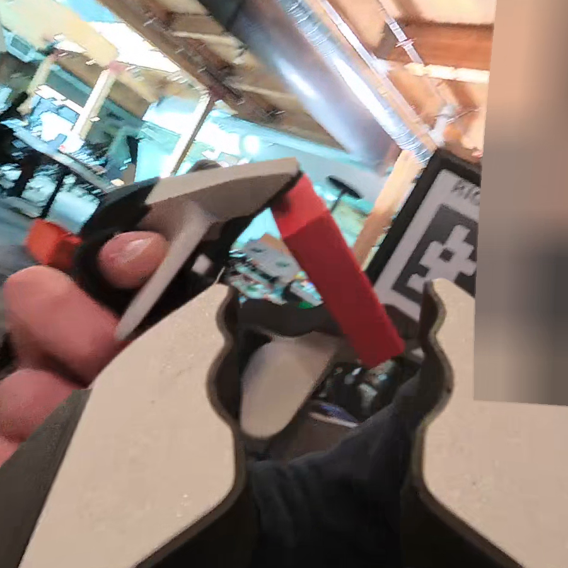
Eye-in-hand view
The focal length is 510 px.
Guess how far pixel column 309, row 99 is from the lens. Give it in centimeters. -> roughly 513.5cm
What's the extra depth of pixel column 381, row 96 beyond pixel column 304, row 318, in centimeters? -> roughly 457.4cm
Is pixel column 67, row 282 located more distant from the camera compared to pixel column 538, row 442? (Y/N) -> Y
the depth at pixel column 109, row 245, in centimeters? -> roughly 17.7cm
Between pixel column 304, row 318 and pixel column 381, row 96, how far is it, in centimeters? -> roughly 496.6cm
